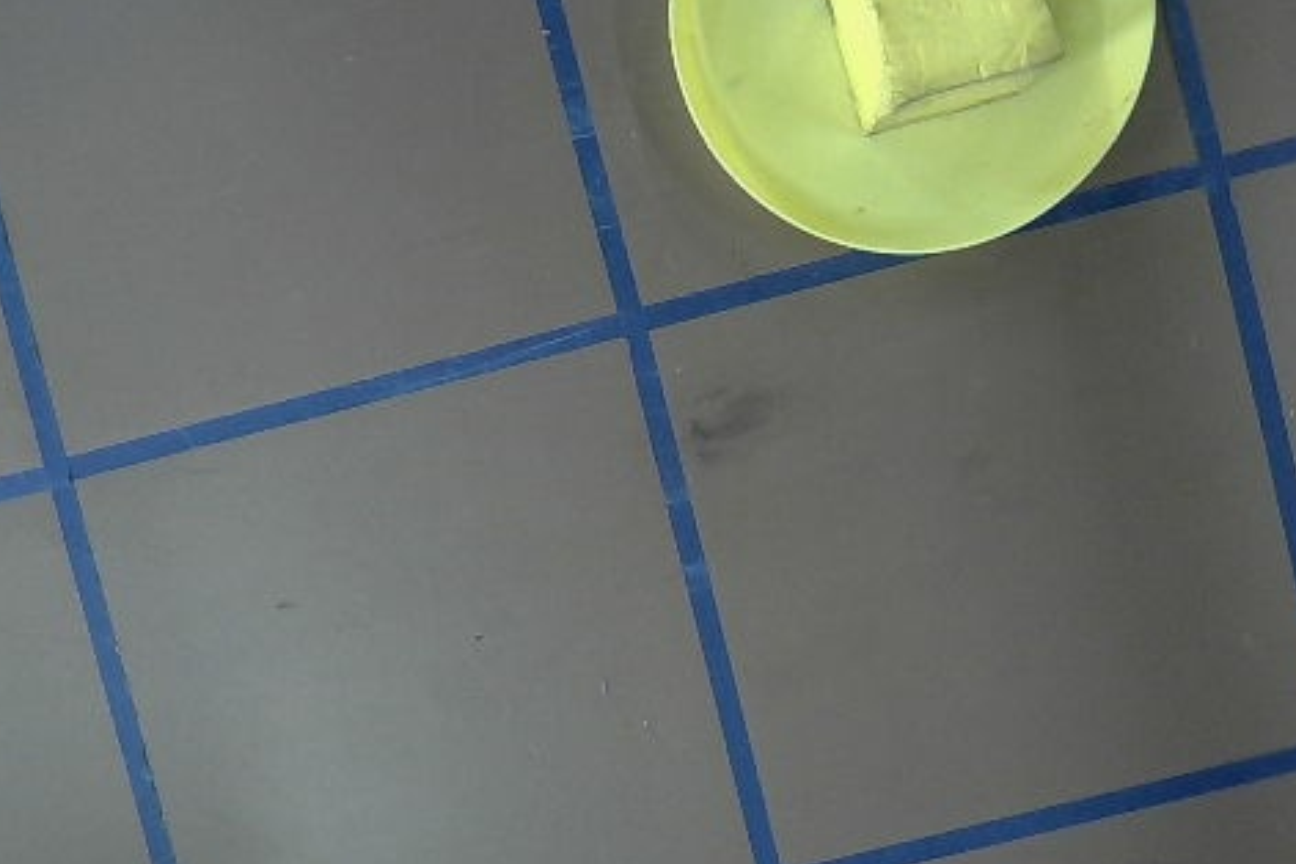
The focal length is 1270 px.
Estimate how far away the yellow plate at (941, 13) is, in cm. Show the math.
True span ≈ 18.4 cm
Edge pixels: (670, 13), (1154, 13)
Apparent span = 1154 − 670 = 484 px
Depth = focal length × true span / apparent span = 1270 × 18.4 / 484 = 48.3 cm
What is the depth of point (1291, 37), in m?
0.498
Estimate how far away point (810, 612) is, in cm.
51.5
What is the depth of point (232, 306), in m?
0.514
